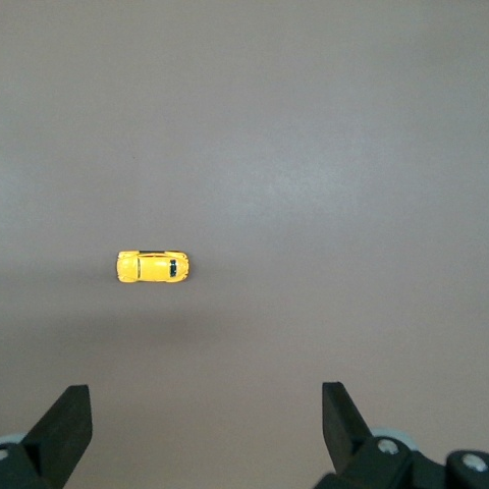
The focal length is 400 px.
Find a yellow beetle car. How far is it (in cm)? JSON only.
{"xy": [140, 265], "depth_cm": 57.1}
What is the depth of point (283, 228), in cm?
60.2
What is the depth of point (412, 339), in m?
0.61
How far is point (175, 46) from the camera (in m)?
0.58
